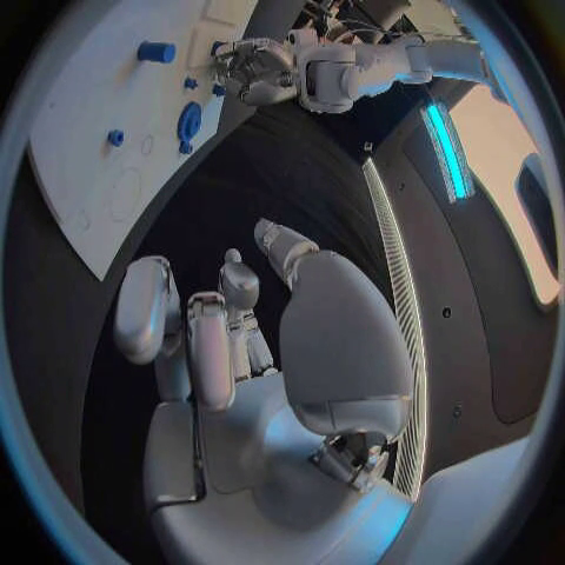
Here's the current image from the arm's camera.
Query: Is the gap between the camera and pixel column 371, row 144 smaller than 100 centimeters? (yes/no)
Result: No.
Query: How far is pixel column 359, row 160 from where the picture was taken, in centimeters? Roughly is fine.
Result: I'd estimate 225 centimeters.
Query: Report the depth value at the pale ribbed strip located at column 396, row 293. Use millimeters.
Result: Looks like 1207 millimeters.
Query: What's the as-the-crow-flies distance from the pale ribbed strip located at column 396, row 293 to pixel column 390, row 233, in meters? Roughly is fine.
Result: Around 0.59 meters, point to point.
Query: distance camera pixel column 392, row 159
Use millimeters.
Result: I'd estimate 1651 millimeters.
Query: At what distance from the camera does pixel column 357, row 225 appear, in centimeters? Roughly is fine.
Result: 131 centimeters from the camera.
